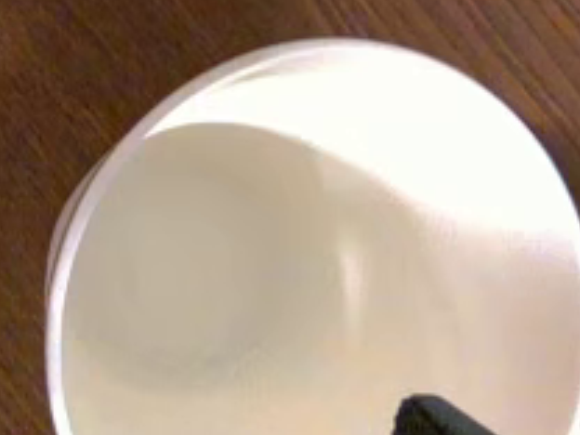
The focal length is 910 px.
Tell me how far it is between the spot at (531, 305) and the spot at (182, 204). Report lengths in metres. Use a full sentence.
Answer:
In the real scene, the spot at (531, 305) and the spot at (182, 204) are separated by 0.08m, point to point.
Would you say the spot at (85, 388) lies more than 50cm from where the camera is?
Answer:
nope
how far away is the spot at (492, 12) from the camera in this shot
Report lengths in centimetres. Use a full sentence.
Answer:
The spot at (492, 12) is at a depth of 23cm.
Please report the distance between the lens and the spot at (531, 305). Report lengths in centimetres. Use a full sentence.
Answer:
The depth of the spot at (531, 305) is 16cm.
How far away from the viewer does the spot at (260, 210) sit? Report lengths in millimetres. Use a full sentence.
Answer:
Seen from the camera, the spot at (260, 210) lies at a depth of 202mm.
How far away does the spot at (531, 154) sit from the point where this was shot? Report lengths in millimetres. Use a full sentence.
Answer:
The camera is separated from the spot at (531, 154) by 146mm.
